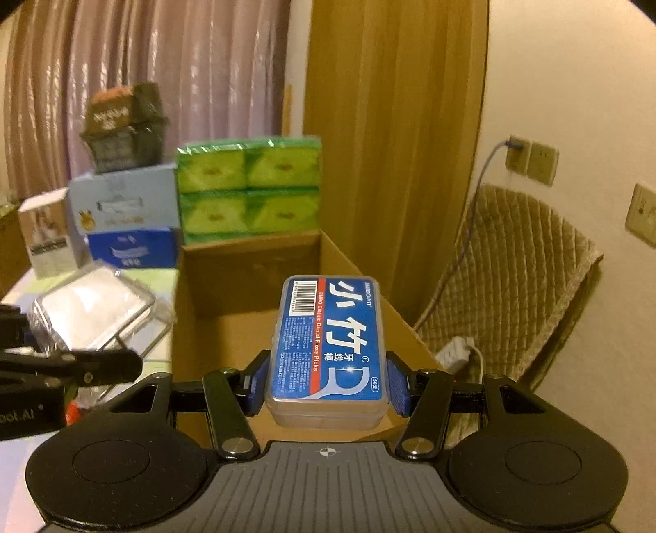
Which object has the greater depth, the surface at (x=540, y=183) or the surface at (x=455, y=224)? The surface at (x=455, y=224).
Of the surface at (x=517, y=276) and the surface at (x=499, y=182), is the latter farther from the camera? Yes.
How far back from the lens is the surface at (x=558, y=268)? 18.0 in.
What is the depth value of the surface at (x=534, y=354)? 19.6 in.
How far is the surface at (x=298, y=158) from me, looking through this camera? 19.2 in.
